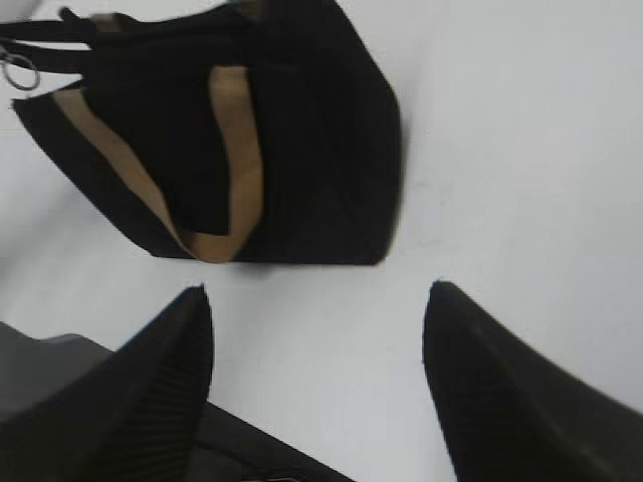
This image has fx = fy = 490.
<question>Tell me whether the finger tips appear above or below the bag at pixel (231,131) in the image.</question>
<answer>Below.</answer>
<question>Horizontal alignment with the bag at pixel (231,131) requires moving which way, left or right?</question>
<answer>left</answer>
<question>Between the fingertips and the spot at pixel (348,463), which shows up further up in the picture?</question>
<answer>The fingertips.</answer>
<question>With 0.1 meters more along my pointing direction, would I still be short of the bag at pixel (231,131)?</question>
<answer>Yes.</answer>
